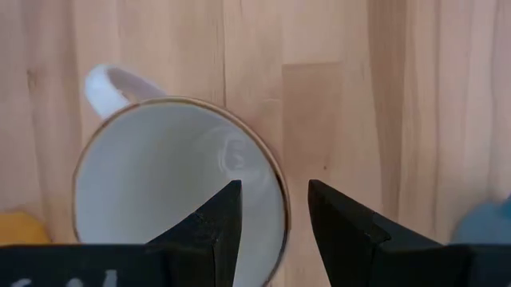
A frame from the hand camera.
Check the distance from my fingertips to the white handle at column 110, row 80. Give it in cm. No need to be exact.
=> 9 centimeters
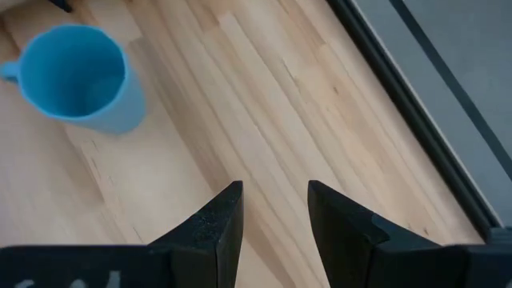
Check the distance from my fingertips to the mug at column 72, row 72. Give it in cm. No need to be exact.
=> 28 centimeters
